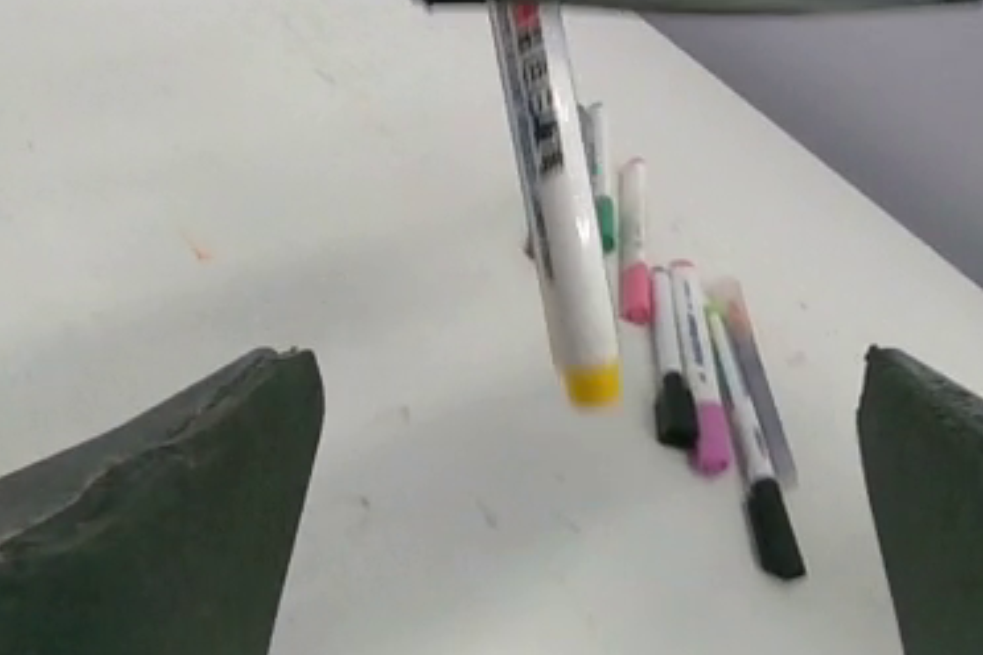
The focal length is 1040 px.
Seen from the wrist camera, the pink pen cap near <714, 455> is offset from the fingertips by 5 cm to the right.
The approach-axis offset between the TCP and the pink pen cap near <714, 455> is 11 cm.
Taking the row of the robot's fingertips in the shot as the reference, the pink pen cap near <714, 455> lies below it.
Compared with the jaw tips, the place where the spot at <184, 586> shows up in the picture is lower.
